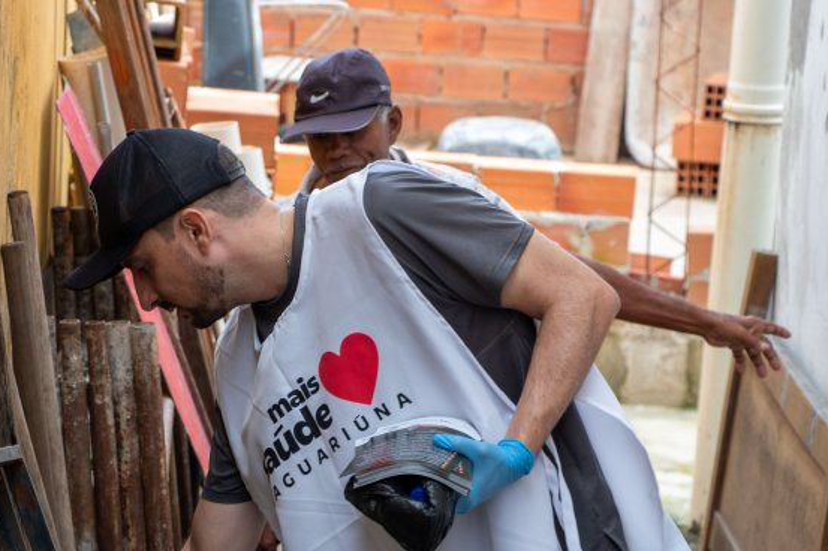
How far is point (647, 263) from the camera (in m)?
9.52
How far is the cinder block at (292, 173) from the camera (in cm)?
928.1
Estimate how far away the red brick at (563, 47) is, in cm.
1189.1
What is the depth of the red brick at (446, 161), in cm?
905.5
